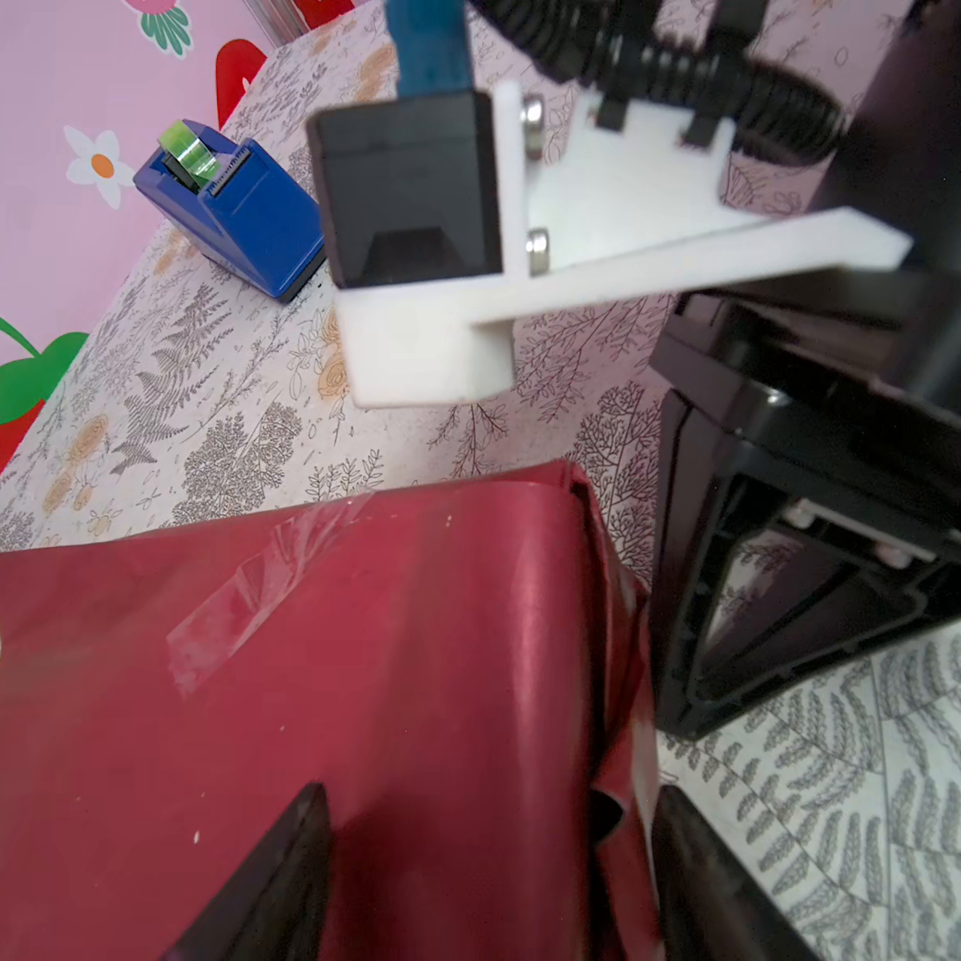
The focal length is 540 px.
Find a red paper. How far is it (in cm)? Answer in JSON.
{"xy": [397, 645], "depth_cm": 11.1}
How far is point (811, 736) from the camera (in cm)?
13.4
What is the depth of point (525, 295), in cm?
8.8
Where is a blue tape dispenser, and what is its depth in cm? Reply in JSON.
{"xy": [221, 188], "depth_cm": 30.0}
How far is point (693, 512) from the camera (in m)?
0.107
